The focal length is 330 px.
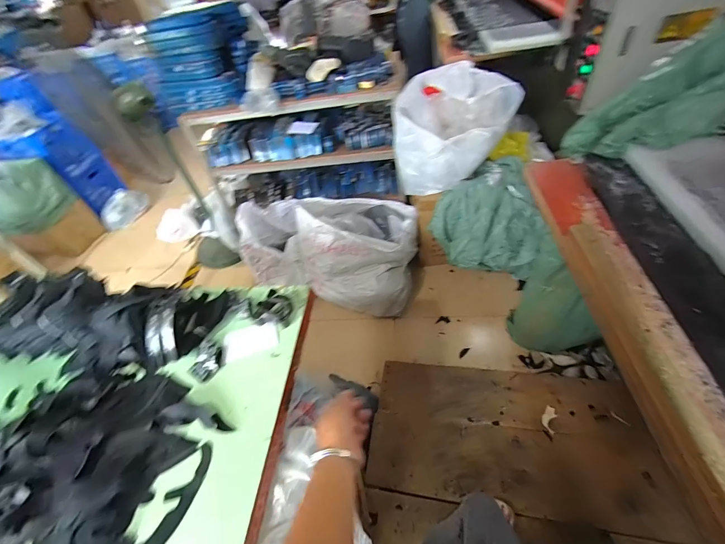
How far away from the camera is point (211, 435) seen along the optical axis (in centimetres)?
78.3

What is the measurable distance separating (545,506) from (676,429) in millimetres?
925

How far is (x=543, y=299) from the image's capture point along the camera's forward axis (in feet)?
4.29

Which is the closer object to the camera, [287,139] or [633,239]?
[633,239]

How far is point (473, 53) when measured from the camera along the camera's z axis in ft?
4.95

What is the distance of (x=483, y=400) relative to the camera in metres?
1.32

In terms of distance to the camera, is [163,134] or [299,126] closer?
[299,126]

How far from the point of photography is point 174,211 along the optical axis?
7.829 ft

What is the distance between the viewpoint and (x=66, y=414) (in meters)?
0.81

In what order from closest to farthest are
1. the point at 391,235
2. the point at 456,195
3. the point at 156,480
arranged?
the point at 156,480
the point at 456,195
the point at 391,235

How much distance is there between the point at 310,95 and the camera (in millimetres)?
1474

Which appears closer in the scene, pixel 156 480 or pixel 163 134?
pixel 156 480

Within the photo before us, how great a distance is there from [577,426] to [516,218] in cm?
92.1

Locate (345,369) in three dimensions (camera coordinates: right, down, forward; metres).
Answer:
(-0.091, 0.519, 1.731)

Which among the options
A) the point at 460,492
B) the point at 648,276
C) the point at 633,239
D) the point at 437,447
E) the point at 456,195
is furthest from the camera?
the point at 456,195

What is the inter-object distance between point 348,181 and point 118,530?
5.758 feet

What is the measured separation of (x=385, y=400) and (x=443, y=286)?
79.7 centimetres

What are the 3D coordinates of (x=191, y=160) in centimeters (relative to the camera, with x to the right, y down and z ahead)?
(-103.3, -67.6, 196.1)

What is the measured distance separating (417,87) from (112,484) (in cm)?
149.5

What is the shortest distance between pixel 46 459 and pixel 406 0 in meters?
2.92

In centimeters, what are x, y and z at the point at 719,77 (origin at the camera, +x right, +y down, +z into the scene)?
(78.3, -42.6, 71.3)

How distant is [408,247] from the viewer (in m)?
1.74

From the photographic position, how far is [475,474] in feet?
3.81
